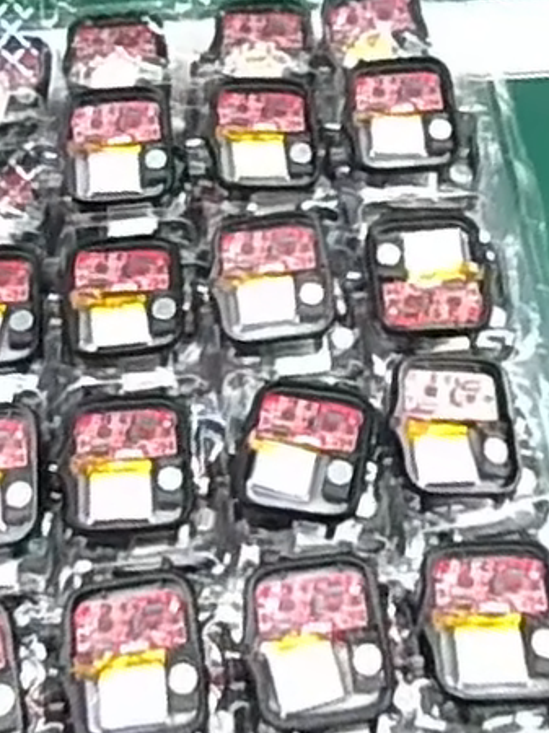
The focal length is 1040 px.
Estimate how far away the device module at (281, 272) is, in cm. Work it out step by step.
Opposite edges: (273, 216), (273, 342)
Real size ≈ 4.1 cm
Size in pixels = 342 - 216 = 126 px
Distance from the camera = focal length × real size / size in pixels = 1040 × 4.1 / 126 = 33.8 cm
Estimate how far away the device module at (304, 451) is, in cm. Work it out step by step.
Opposite edges: (304, 382), (304, 518)
Real size ≈ 4.1 cm
Size in pixels = 518 - 382 = 136 px
Distance from the camera = focal length × real size / size in pixels = 1040 × 4.1 / 136 = 31.4 cm
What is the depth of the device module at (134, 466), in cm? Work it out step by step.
Opposite edges: (125, 400), (125, 532)
Real size ≈ 4.0 cm
Size in pixels = 532 - 400 = 132 px
Distance from the camera = focal length × real size / size in pixels = 1040 × 4.0 / 132 = 31.5 cm
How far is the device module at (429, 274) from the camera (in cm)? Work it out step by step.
Opposite edges: (369, 274), (493, 274)
Real size ≈ 4.0 cm
Size in pixels = 493 - 369 = 124 px
Distance from the camera = focal length × real size / size in pixels = 1040 × 4.0 / 124 = 33.5 cm
